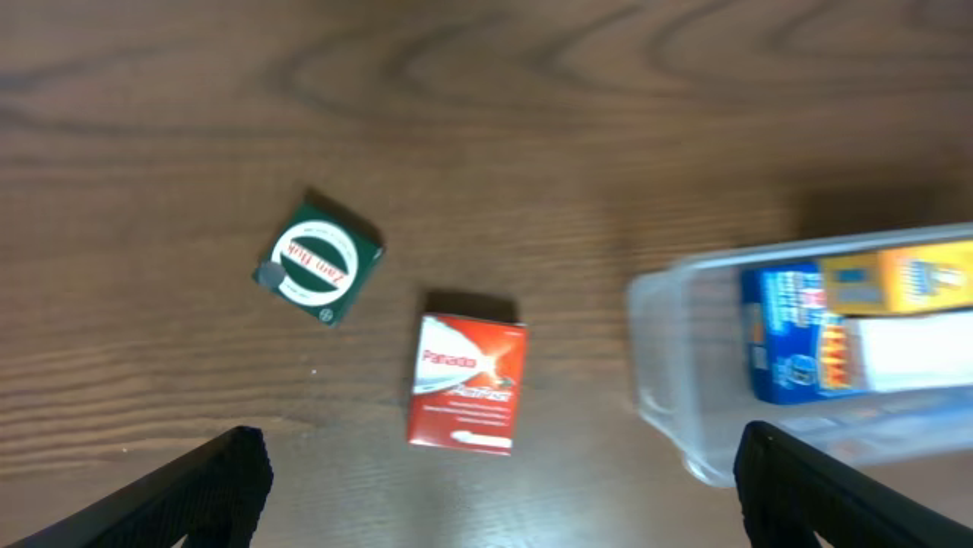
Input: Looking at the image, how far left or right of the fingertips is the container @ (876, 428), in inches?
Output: right 12.2
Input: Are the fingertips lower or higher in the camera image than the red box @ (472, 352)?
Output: Lower.
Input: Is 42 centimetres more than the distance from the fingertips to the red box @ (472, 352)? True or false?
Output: True.
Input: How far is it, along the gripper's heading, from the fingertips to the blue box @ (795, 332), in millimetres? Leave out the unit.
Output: 236
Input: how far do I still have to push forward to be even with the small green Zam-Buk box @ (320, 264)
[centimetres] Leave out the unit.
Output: 23.3
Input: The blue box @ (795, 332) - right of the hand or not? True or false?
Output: True.
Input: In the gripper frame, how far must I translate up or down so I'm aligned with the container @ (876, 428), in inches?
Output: down 8.3
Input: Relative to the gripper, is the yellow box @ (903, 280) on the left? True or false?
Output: False.
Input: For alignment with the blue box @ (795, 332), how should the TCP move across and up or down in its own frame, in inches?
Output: right 8.9; down 4.9
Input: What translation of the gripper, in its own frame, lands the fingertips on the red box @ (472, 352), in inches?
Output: left 0.5; down 4.9; forward 8.3
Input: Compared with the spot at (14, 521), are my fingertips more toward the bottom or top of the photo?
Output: Top.
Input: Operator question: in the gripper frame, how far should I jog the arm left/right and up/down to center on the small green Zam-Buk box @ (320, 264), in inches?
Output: left 4.5; down 2.7
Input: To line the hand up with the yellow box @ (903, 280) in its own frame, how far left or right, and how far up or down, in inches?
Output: right 10.5; down 2.8
